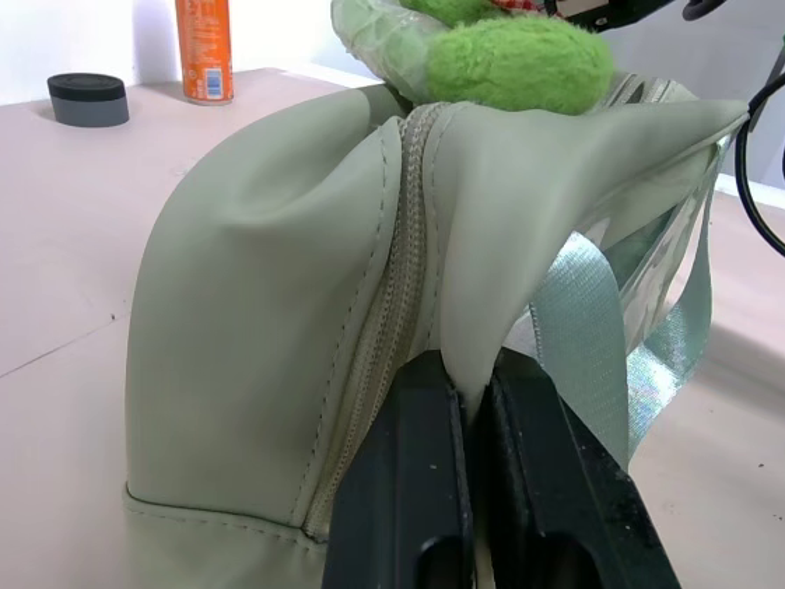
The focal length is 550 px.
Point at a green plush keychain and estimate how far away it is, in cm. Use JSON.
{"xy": [441, 49], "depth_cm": 11.1}
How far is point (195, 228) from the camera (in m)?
0.098
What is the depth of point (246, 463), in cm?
10.5
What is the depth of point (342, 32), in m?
0.134
